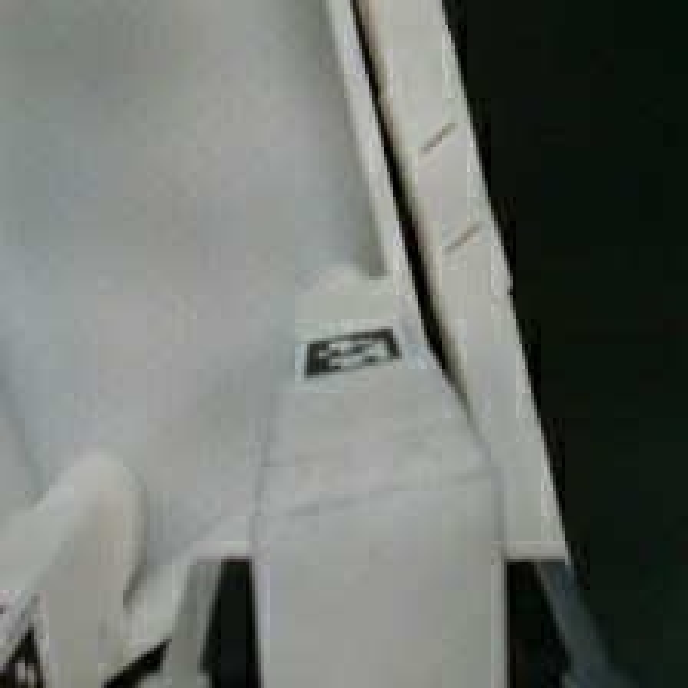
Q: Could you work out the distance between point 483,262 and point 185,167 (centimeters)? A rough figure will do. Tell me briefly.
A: distance from point 483,262 to point 185,167 is roughly 11 centimeters
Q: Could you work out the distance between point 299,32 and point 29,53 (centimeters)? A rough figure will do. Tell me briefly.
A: distance from point 299,32 to point 29,53 is roughly 9 centimeters
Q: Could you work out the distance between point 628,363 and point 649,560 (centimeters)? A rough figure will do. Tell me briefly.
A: distance from point 628,363 to point 649,560 is roughly 5 centimeters
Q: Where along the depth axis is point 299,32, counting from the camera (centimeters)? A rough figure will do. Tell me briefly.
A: In this image, the depth of point 299,32 is roughly 17 centimeters.
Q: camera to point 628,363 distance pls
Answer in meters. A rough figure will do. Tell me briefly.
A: Relative to the camera, point 628,363 sits at a depth of 0.20 meters.
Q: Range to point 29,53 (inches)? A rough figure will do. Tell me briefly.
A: From the viewpoint of this photo, point 29,53 is 7 inches away.
